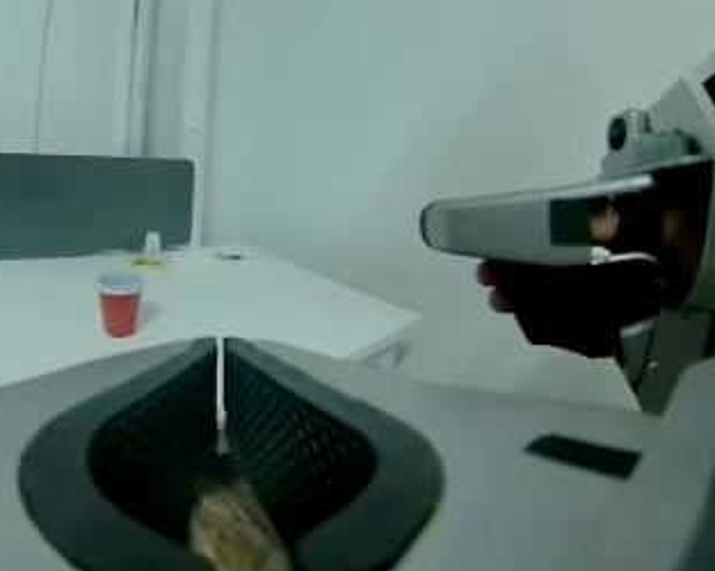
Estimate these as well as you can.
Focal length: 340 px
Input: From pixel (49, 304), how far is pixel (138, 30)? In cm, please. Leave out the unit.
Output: 72.1
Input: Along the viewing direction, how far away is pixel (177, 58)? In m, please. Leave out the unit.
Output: 0.750
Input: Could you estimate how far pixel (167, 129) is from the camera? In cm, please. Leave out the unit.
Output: 80.7
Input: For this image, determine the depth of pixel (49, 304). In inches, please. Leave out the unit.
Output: 17.2
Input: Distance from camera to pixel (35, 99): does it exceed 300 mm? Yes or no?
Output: Yes.
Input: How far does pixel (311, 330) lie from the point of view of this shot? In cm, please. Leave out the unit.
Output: 58.5
